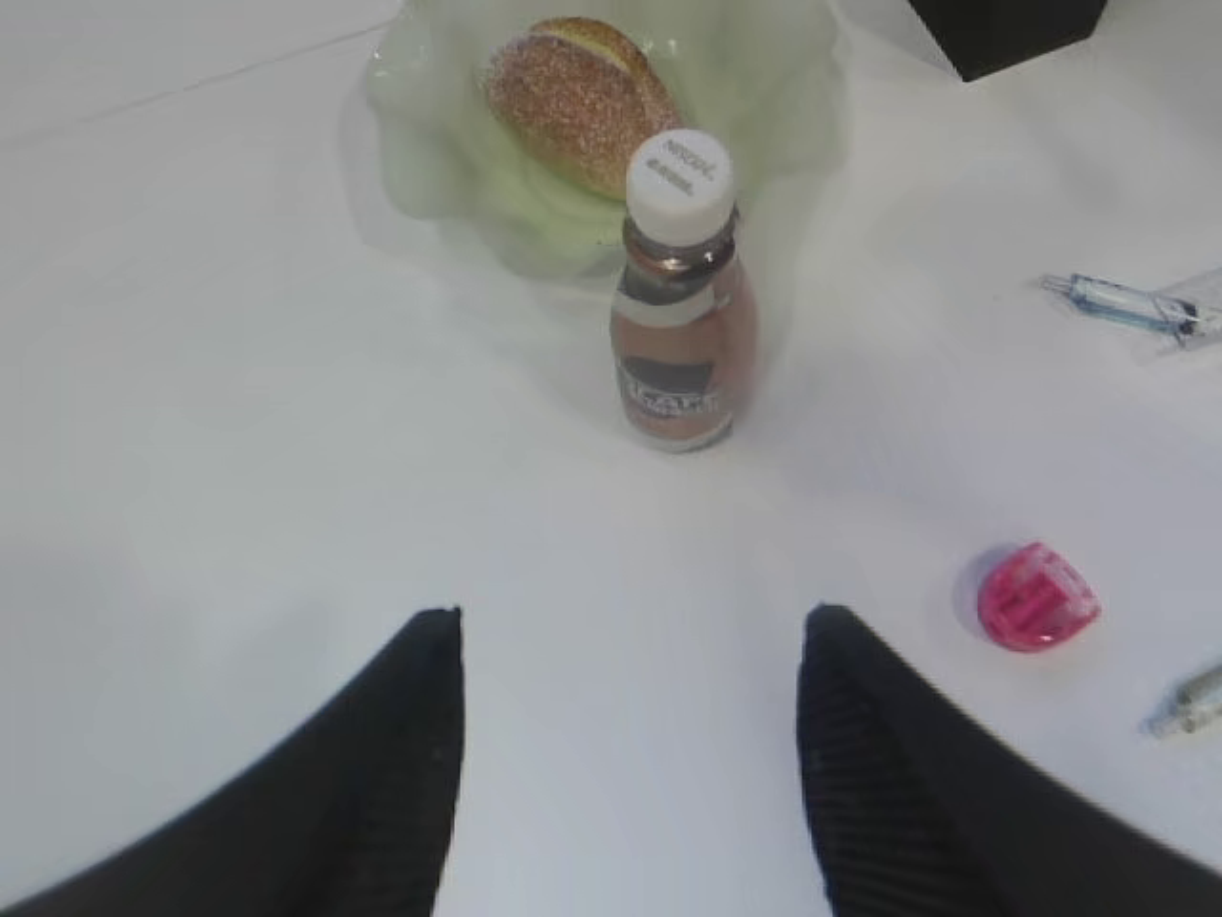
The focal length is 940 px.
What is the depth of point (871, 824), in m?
0.093
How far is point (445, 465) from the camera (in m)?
0.421
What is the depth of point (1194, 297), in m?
0.417
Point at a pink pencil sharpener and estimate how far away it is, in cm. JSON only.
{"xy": [1037, 602], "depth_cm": 36.3}
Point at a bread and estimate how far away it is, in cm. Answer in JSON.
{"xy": [579, 94], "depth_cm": 41.6}
